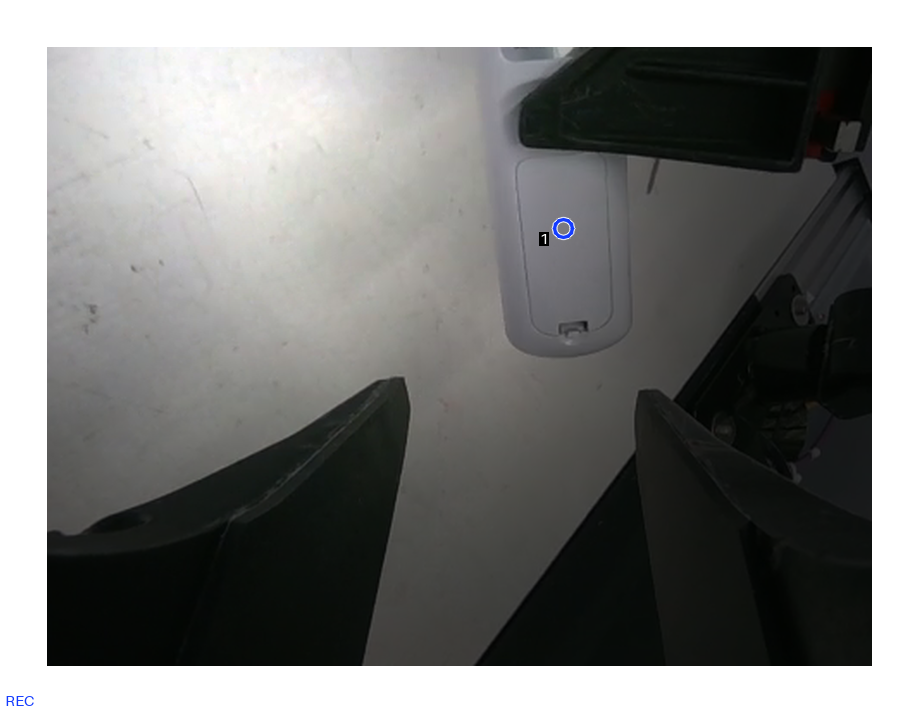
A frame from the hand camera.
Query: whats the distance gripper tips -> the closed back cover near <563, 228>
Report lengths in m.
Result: 0.076 meters
